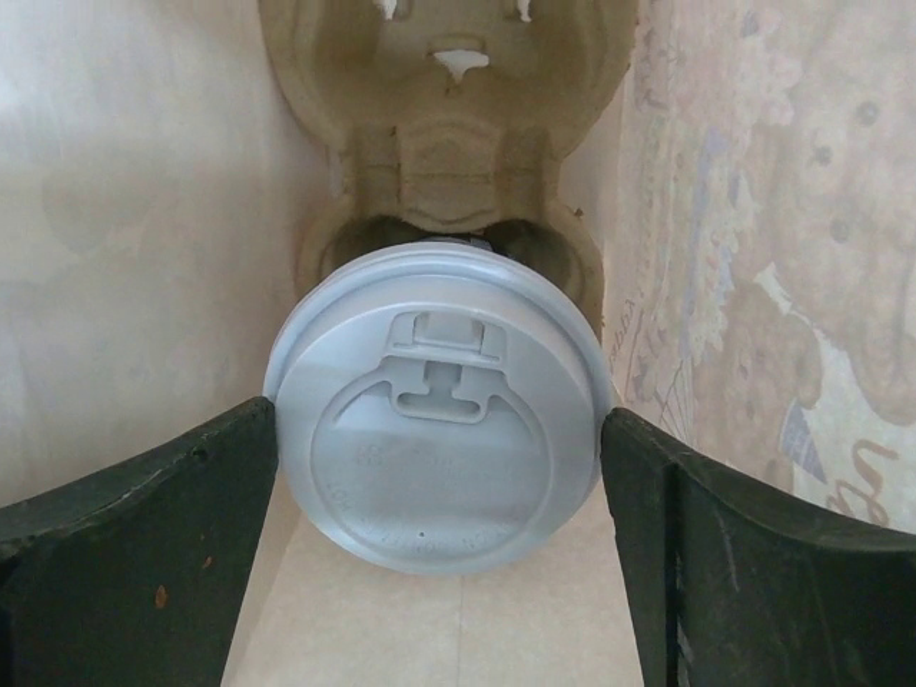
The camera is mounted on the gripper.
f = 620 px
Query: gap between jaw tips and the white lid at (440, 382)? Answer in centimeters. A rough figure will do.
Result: 1 centimeter
